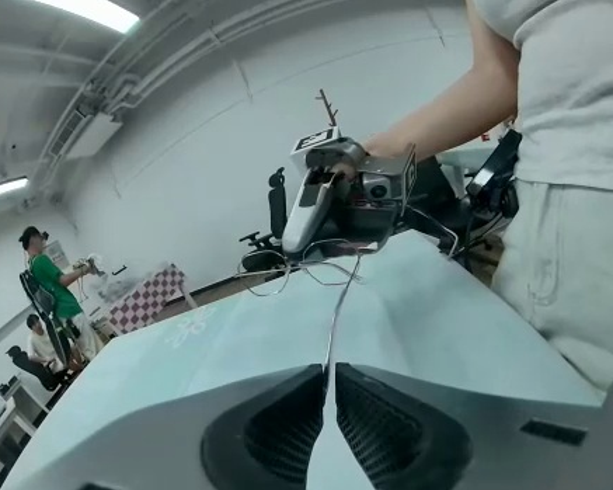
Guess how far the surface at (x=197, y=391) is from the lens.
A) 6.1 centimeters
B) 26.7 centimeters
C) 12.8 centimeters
B
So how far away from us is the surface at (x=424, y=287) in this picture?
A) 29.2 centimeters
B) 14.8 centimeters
A
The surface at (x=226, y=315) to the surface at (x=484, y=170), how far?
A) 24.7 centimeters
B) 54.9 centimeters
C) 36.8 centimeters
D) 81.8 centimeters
B
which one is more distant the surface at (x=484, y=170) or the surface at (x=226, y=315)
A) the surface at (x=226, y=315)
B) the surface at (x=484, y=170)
A
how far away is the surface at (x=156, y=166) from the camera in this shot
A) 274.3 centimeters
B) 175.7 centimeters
A
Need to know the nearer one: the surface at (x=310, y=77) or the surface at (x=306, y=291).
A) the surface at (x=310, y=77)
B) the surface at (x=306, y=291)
B
